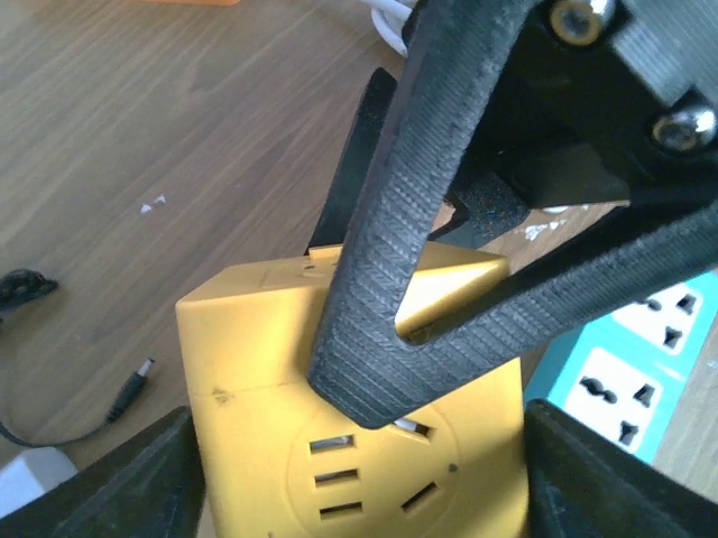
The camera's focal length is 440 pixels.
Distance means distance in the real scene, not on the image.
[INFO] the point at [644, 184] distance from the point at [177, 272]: 0.218 m.
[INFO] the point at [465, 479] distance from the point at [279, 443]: 0.034 m.
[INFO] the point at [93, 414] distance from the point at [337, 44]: 0.254 m.
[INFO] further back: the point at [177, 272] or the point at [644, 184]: The point at [177, 272].
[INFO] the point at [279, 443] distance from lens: 0.073 m.
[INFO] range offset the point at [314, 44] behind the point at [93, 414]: 0.068 m.
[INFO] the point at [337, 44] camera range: 0.281 m.
